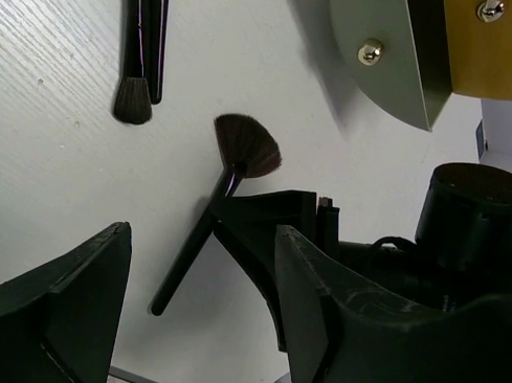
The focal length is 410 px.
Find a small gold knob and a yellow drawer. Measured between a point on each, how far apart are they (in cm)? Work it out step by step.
Small gold knob: at (372, 49), depth ≈ 36.3 cm
Yellow drawer: at (499, 57), depth ≈ 36.8 cm
Gap in the image plane ≈ 11.8 cm
Depth gap = 36.8 - 36.3 = 0.5 cm
Straight-line distance = sqrt(gap in the image plane^2 + depth gap^2) = sqrt(11.8^2 + 0.5^2) = 11.8 cm
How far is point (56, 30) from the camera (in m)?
0.24
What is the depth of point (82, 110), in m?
0.27
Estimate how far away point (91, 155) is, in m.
0.28
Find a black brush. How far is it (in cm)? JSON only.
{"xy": [248, 149], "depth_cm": 36.2}
